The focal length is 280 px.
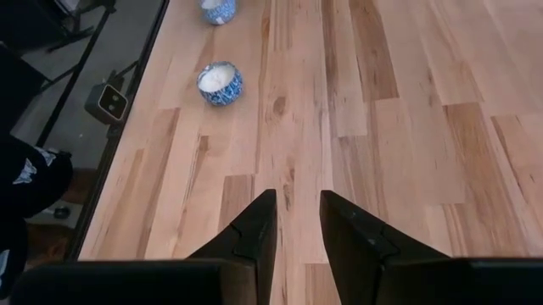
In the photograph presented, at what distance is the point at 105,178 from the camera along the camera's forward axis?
0.389 meters

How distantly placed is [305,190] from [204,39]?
1.118 feet

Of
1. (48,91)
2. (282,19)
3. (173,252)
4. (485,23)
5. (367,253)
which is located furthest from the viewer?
(48,91)

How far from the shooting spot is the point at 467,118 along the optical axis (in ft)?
1.010

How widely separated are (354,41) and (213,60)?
225 millimetres

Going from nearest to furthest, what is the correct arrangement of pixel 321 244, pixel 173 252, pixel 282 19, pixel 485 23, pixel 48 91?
1. pixel 321 244
2. pixel 173 252
3. pixel 485 23
4. pixel 282 19
5. pixel 48 91

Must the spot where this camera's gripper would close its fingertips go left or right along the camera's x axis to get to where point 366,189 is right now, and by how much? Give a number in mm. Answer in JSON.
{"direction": "right", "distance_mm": 87}

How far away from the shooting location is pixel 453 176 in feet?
0.926

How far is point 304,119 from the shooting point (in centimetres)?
35.8

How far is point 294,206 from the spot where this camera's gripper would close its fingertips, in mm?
203

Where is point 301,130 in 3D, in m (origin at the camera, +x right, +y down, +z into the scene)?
(0.032, -0.030, 0.352)

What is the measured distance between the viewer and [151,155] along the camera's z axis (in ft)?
1.277

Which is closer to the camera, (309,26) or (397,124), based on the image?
(397,124)

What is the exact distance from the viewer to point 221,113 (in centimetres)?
39.6

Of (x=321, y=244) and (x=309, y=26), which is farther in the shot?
(x=309, y=26)

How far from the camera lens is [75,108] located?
1862 mm

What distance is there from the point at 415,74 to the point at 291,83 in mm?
162

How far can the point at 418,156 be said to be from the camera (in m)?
0.301

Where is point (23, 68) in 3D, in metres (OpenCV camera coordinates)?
(-1.828, -0.614, 1.959)

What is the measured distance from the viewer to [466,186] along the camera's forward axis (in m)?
0.275

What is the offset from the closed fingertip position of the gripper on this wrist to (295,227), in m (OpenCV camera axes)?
(0.010, 0.062, 0.187)

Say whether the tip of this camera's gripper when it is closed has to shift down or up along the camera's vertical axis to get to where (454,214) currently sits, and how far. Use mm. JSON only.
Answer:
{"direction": "down", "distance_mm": 42}

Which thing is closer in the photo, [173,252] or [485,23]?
[173,252]

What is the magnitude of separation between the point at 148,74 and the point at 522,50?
0.544 metres

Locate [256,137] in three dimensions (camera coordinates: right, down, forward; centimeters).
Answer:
(-2.6, -2.0, 36.2)

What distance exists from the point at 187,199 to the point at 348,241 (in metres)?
0.301

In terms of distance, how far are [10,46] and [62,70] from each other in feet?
2.050
